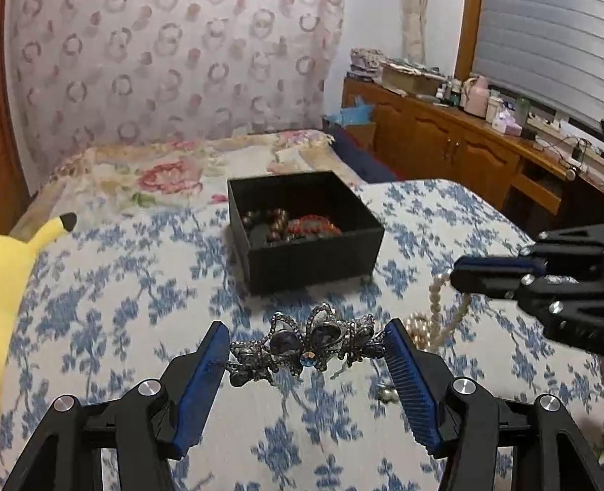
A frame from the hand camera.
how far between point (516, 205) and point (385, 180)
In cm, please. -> 73.7 cm
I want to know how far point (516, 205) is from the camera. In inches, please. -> 49.8 in
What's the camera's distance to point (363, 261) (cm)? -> 29.8 cm
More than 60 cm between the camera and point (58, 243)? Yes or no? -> no
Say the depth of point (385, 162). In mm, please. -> 1963 mm
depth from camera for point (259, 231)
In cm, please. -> 35.4 cm
